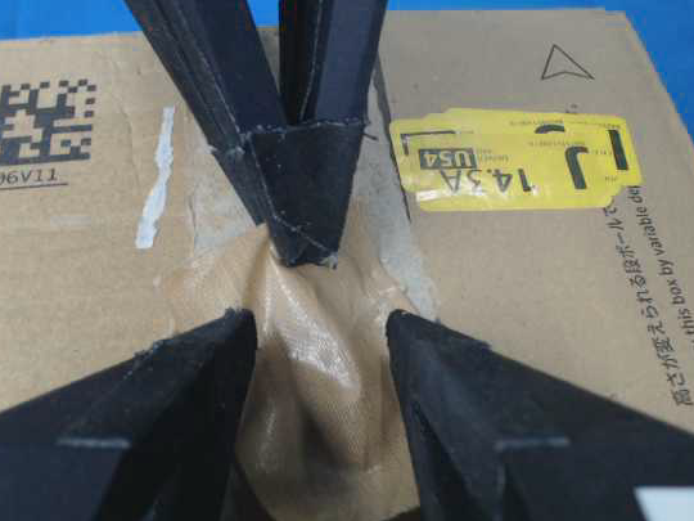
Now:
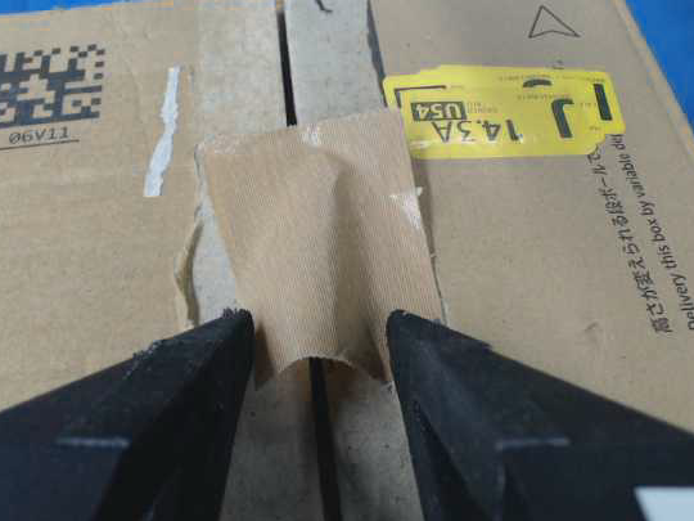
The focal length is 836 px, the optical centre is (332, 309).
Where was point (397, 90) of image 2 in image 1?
[404, 136]
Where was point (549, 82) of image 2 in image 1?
[562, 128]
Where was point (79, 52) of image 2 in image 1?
[68, 86]
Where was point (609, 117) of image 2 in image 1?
[626, 167]
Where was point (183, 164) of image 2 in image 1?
[177, 213]
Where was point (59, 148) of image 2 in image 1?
[47, 192]
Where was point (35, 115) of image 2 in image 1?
[21, 154]
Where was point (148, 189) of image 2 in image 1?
[140, 240]
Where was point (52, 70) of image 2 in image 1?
[39, 105]
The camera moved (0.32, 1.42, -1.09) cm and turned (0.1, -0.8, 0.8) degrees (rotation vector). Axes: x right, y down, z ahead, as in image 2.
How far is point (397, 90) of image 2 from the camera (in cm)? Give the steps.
In image 1: (404, 136)
Lens distortion: small
Without the rotation = (404, 136) rotated by (-0.1, 0.8, -0.8) degrees = (413, 136)
Parallax in y = 136 - 90 = 46 px
Pixels from centre = 136 - 309 = -173 px
Depth = (focal length * move down - pixels from centre * move ahead) / parallax = (836 * 1.42 - (-173) * (-1.09)) / 46 = (1187.12 - 188.57) / 46 = 998.55 / 46 = 21.7 cm
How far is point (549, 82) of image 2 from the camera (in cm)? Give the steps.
In image 1: (562, 128)
Lens distortion: small
Without the rotation = (562, 128) rotated by (-0.1, 0.8, -0.8) degrees = (572, 126)
Parallax in y = 126 - 82 = 44 px
Pixels from centre = 126 - 309 = -183 px
Depth = (focal length * move down - pixels from centre * move ahead) / parallax = (836 * 1.42 - (-183) * (-1.09)) / 44 = (1187.12 - 199.47) / 44 = 987.65 / 44 = 22.4 cm
